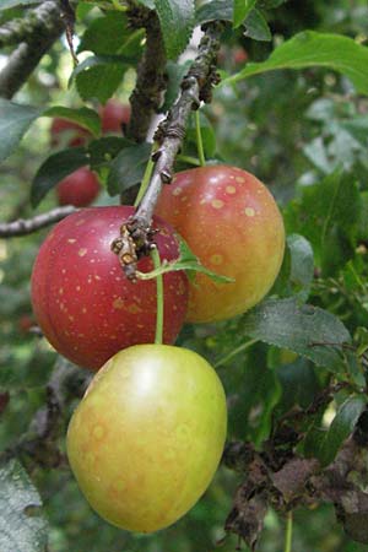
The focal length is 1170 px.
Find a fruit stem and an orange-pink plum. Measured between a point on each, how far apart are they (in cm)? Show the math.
Fruit stem: at (158, 298), depth: about 21.7 cm
Orange-pink plum: at (226, 237), depth: about 23.6 cm
Difference across the image: about 1.8 cm
Depth difference = 23.6 - 21.7 = 1.9 cm
Straight-line distance = sqrt(difference across the image^2 + depth difference^2) = sqrt(1.8^2 + 1.9^2) = 2.6 cm
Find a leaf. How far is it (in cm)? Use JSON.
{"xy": [299, 330], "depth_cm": 25.0}
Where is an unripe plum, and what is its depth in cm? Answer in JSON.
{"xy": [149, 436], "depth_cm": 20.5}
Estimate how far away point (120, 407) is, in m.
0.21
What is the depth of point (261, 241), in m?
0.24
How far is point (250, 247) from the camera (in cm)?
23.8
